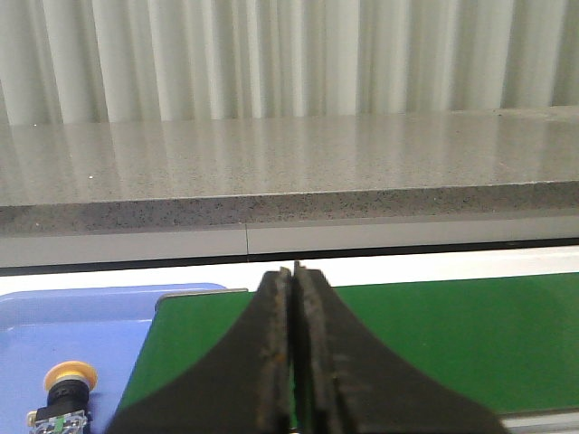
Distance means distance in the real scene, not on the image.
(1) Could you work out the distance between the spot at x=269, y=42 and the spot at x=423, y=248?
Solution: Approximately 0.678m
(2) What depth would a depth sensor at the camera report for the spot at x=423, y=248?
Solution: Approximately 0.605m
(3) Does the spot at x=265, y=70 sit beyond the 0.5m mark from the camera? Write 1 for yes and 0 for no.
Solution: 1
(4) What's the range from the camera to the spot at x=544, y=207?
Solution: Approximately 0.590m
(5) What distance separates the spot at x=365, y=92 from the camera?
Solution: Approximately 1.089m
(6) Tell me: the spot at x=310, y=397 or the spot at x=244, y=92, which is nearer the camera?
Solution: The spot at x=310, y=397
(7) Between the spot at x=365, y=92 and the spot at x=244, y=92, what's the distance?
Solution: Approximately 0.301m
(8) I'm wondering how far the spot at x=265, y=70 is from the spot at x=310, y=397.
Solution: Approximately 1.058m
